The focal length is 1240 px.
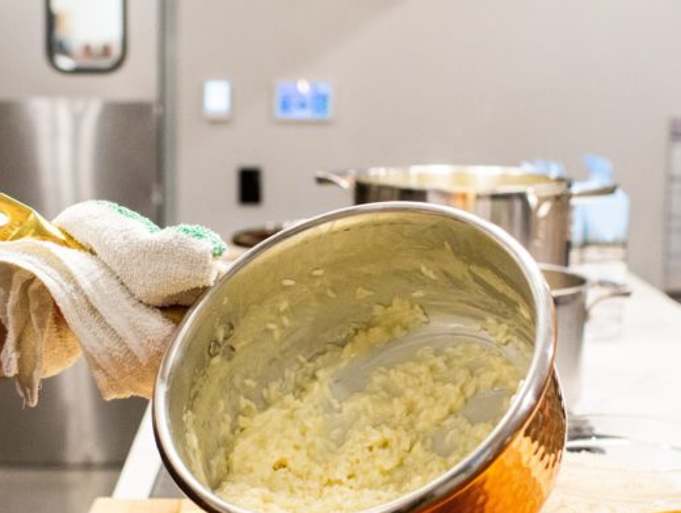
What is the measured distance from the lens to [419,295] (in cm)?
137

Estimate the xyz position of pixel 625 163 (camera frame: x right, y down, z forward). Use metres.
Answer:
(1.09, -0.36, 4.87)

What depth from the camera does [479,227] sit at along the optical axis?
121cm

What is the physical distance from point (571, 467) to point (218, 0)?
3.20m

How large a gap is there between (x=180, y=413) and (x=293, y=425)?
0.14 m

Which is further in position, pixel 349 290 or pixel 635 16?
pixel 635 16

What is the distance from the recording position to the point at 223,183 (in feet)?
15.5

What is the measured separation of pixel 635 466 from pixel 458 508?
963 mm

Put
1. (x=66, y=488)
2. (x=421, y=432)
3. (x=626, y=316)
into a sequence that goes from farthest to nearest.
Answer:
(x=66, y=488) → (x=626, y=316) → (x=421, y=432)

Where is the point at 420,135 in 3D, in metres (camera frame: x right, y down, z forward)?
(0.30, -0.46, 4.79)

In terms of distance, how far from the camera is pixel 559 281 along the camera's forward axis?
221cm

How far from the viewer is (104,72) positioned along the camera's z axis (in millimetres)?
4681

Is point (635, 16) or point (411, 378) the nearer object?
point (411, 378)

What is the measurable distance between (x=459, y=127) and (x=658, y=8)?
85 cm

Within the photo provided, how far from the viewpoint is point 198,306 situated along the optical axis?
1.25 metres

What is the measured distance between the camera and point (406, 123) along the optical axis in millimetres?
4775

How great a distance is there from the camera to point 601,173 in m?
3.94

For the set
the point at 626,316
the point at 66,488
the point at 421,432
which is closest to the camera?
the point at 421,432

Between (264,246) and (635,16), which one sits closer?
(264,246)

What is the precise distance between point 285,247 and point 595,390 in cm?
135

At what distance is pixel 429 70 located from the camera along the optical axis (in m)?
4.76

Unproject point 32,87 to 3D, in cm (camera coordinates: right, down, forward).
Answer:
(-117, -65, 466)

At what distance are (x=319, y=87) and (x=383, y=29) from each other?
32cm
